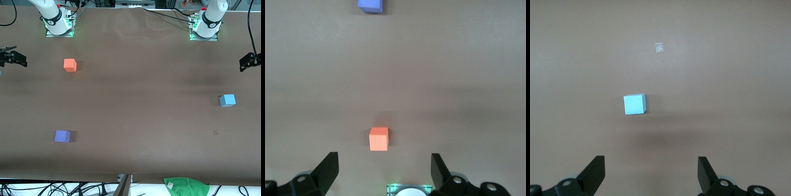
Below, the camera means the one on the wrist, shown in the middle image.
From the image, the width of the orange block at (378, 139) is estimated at 7 cm.
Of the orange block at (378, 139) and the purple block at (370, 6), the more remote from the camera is the orange block.
